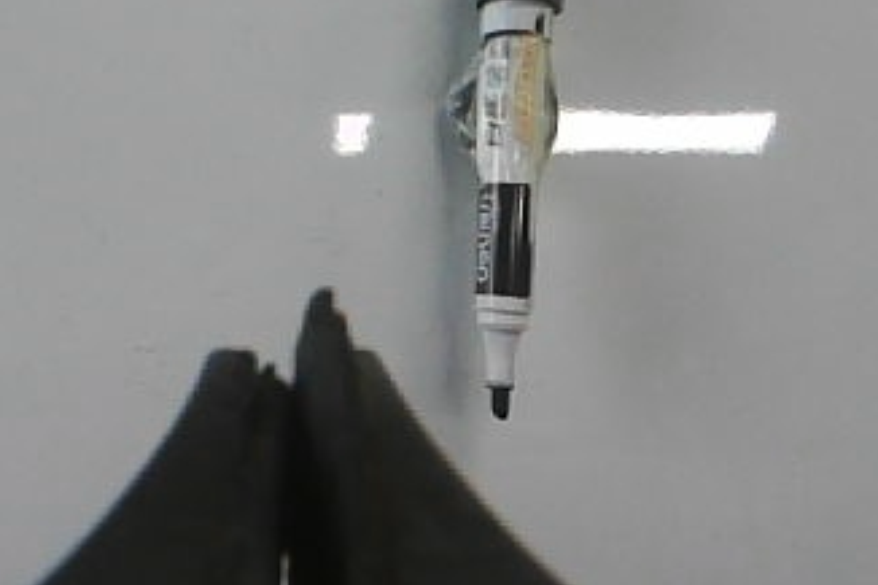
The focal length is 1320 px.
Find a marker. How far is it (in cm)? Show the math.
Position in the image: (510, 152)
Opposite edges: (474, 148), (547, 150)
Size in pixels = sqrt((547 - 474)^2 + (150 - 148)^2) = 73 px
True size ≈ 1.8 cm
Distance from the camera = focal length * true size / size in pixels = 1320 * 1.8 / 73 = 32.5 cm
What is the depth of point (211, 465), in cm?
10.1
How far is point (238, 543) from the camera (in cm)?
8.7
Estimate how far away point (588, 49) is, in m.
0.36
